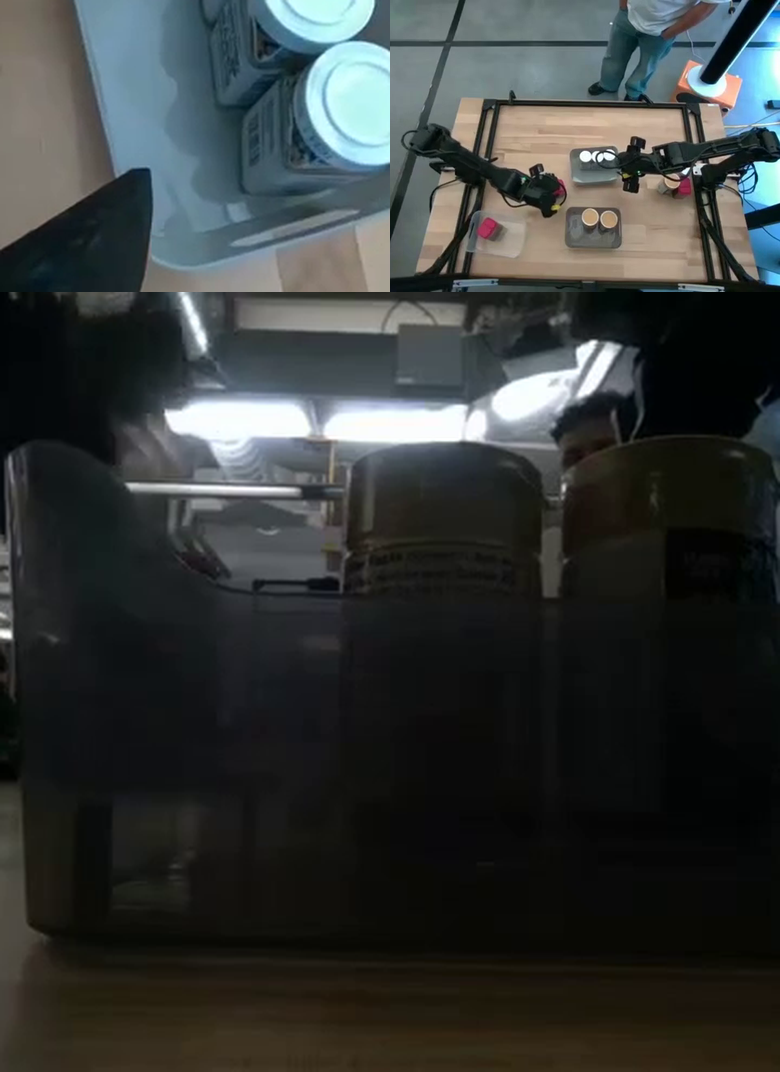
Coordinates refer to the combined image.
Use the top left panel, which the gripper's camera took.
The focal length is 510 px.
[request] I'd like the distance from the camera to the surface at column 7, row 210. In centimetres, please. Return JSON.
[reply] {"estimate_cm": 25.5}
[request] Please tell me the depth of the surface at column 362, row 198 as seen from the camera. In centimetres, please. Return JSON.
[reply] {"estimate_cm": 23.3}
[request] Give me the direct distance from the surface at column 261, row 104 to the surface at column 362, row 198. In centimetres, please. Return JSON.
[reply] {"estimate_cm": 6.3}
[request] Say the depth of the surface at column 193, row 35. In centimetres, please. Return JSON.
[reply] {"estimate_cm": 28.5}
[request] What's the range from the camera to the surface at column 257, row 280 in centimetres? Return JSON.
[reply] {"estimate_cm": 27.0}
